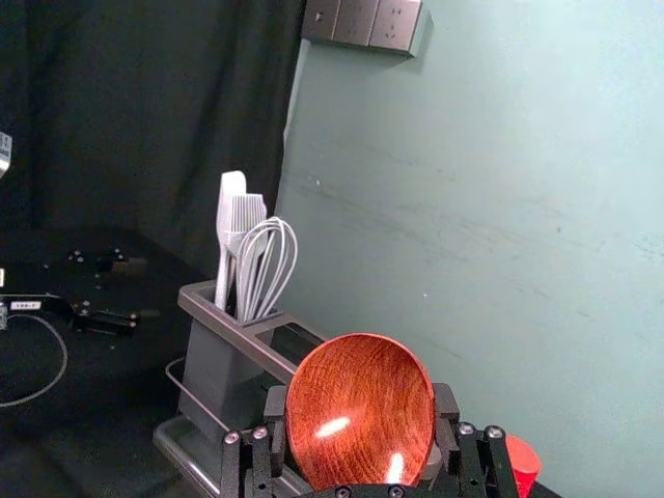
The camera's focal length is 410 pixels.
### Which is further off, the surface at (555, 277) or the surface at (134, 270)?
the surface at (555, 277)

